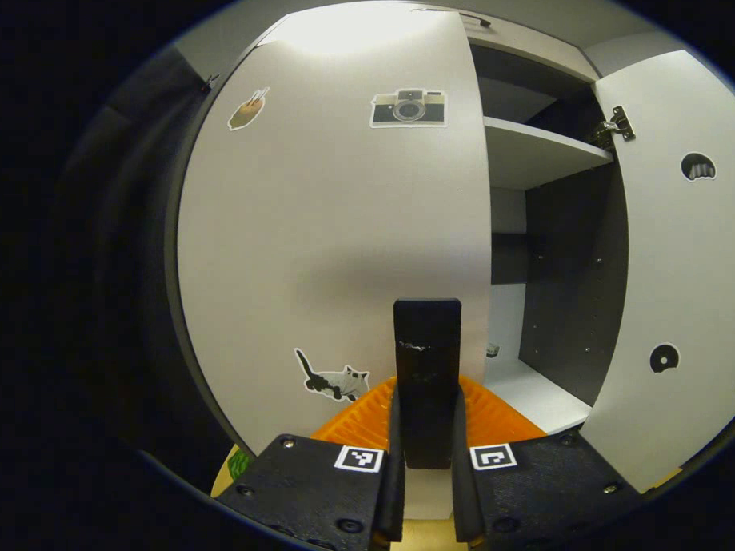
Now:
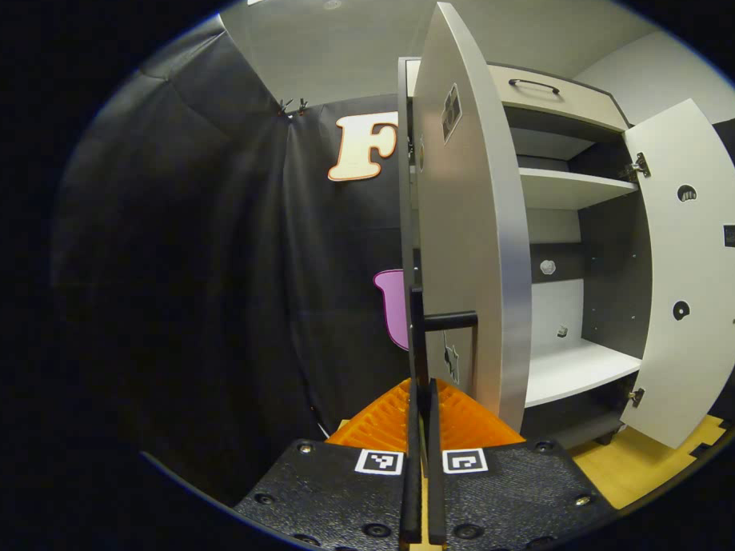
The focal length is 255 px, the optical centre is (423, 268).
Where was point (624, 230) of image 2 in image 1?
[586, 221]
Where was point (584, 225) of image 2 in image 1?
[531, 211]
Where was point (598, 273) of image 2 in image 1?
[545, 279]
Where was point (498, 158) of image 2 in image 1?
moved
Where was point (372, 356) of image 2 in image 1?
hidden
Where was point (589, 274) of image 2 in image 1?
[533, 278]
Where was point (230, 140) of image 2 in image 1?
[137, 122]
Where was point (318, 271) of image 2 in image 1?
hidden
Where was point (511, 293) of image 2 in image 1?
moved
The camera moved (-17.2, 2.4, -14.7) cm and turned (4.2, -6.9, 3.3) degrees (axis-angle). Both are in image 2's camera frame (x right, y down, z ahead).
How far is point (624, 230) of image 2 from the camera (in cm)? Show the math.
In image 1: (586, 221)
Lens distortion: too large to triangulate
Depth by eye ≈ 44.0 cm
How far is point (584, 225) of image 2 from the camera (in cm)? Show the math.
In image 1: (531, 211)
Lens distortion: too large to triangulate
Depth by eye ≈ 59.3 cm
